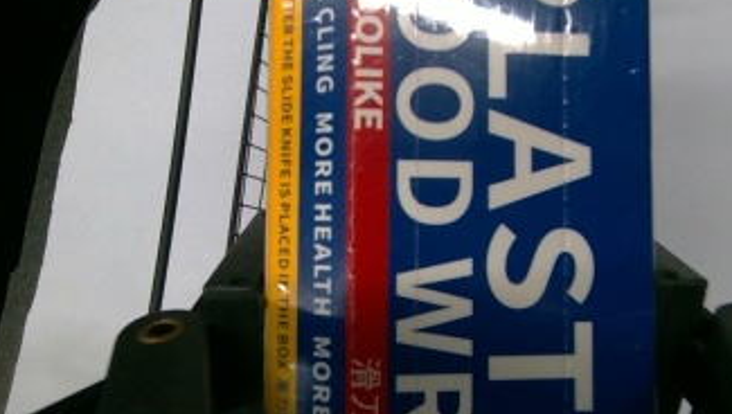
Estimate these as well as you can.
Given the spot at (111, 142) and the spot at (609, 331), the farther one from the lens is the spot at (111, 142).
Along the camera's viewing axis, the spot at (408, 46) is six centimetres out.
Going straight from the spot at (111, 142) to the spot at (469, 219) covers thirty-four centimetres.
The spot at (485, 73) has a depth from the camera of six centimetres.
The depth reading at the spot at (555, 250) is six centimetres.
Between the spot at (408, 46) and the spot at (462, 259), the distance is three centimetres.
